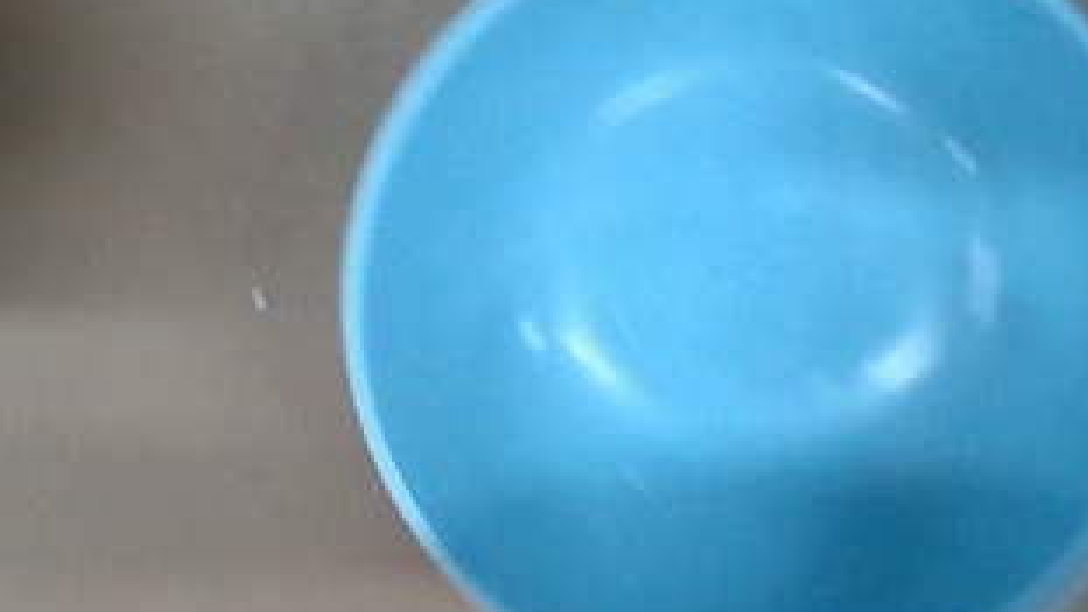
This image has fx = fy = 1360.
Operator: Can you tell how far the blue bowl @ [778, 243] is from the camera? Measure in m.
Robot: 0.259 meters
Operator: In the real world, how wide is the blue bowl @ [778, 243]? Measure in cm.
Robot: 14.2 centimeters
